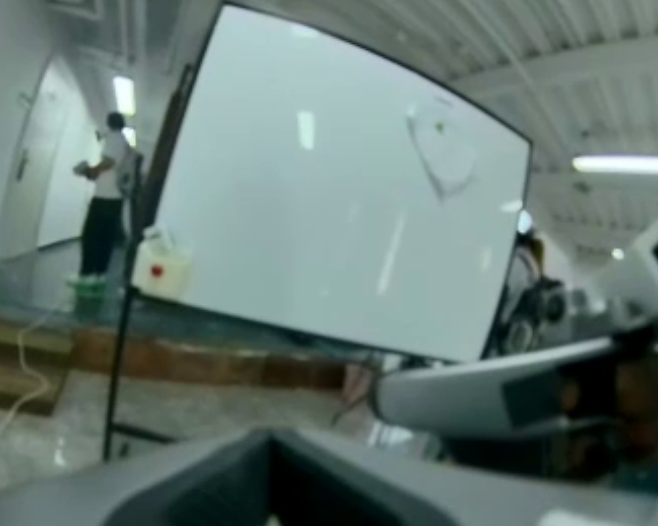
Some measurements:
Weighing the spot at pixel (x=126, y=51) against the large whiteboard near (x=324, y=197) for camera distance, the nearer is the large whiteboard near (x=324, y=197).
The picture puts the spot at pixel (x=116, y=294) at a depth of two hundred twenty-eight centimetres.
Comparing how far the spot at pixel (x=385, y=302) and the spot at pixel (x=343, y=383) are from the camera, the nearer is the spot at pixel (x=385, y=302).
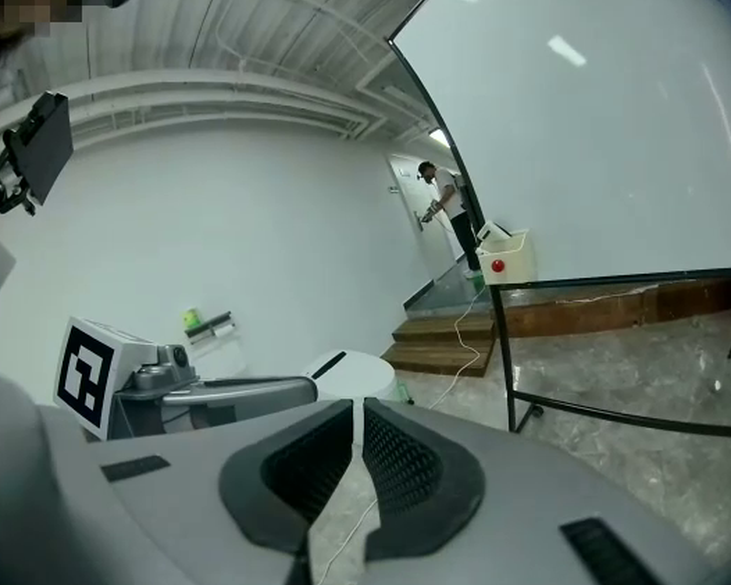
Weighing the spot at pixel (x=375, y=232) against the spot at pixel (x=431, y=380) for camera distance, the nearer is the spot at pixel (x=431, y=380).
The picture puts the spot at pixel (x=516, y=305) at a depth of one hundred forty-eight centimetres.
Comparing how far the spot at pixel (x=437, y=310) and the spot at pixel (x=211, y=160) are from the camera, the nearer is the spot at pixel (x=211, y=160).
